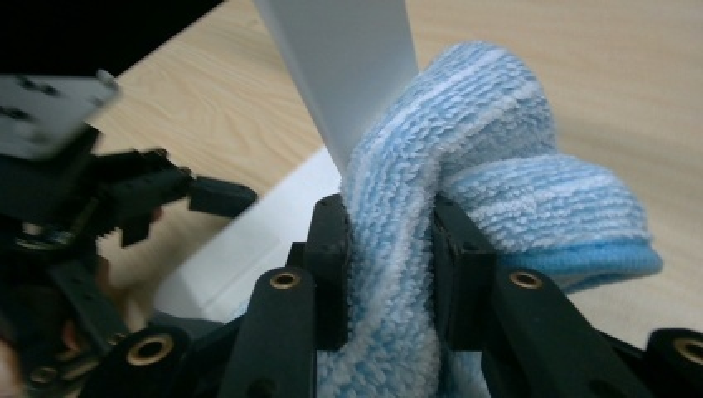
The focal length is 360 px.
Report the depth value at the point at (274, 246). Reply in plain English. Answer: Approximately 20.6 cm.
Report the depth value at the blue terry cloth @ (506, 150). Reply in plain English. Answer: The blue terry cloth @ (506, 150) sits about 9.7 cm away.
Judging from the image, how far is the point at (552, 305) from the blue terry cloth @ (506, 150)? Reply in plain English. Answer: Roughly 4.8 cm in a straight line.
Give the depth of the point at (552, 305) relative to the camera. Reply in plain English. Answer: 6.1 cm, roughly.
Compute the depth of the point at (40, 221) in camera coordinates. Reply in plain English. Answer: That's 14.3 cm.
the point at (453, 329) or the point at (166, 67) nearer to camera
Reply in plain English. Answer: The point at (453, 329) is the nearer one.
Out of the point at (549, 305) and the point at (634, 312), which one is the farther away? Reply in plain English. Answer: It would be the point at (634, 312).
